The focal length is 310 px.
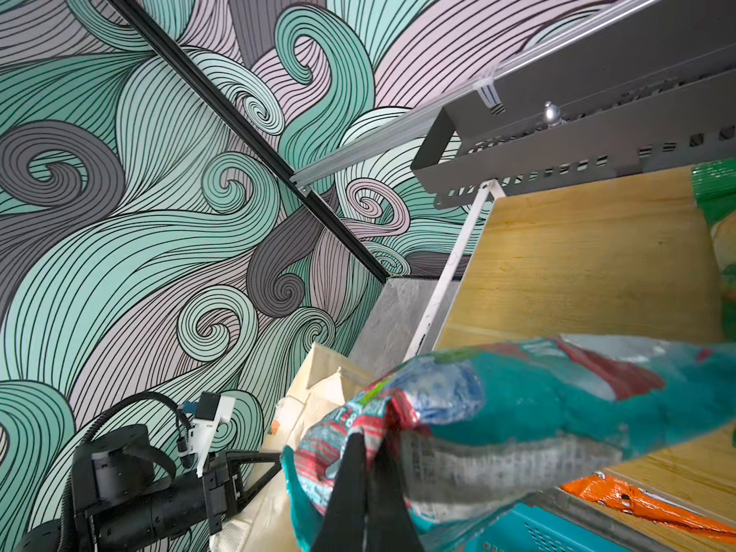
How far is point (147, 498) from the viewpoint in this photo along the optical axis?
361 mm

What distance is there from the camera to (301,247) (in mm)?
834

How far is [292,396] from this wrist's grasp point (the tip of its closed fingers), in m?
0.390

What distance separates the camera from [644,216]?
8.34 inches

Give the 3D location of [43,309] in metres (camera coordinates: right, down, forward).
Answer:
(-0.560, 0.053, 0.527)

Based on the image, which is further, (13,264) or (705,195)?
(13,264)

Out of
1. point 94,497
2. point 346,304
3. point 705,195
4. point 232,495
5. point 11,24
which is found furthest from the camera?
point 346,304

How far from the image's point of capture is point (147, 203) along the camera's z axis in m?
0.616

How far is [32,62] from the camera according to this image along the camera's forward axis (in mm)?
508

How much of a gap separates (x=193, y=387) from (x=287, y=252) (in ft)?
1.178

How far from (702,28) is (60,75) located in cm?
86.5

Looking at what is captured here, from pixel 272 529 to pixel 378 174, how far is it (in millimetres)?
575

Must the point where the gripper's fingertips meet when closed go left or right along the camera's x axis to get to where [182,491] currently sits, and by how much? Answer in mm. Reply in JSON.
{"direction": "left", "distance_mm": 220}

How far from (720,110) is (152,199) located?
783mm

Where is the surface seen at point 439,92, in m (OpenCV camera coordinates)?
(0.102, -0.246, 0.442)

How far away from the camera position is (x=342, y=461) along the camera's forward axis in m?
0.079

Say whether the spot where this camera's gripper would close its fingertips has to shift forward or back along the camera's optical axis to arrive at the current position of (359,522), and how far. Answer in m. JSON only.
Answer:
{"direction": "back", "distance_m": 0.033}

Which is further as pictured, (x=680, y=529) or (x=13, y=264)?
(x=13, y=264)

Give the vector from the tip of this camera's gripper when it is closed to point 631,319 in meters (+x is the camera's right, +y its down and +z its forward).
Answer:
(0.155, -0.026, 0.088)

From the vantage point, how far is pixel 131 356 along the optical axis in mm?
608

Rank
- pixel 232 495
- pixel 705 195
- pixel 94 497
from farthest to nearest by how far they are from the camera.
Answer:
pixel 232 495, pixel 94 497, pixel 705 195

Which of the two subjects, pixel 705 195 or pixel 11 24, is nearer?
pixel 705 195

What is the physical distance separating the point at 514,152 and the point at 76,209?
2.329 feet

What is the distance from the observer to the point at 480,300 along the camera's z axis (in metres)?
0.260

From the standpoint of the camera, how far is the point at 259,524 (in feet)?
1.250

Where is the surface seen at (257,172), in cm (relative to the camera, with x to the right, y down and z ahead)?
(-27.2, -23.8, 75.4)

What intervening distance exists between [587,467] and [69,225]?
0.761m
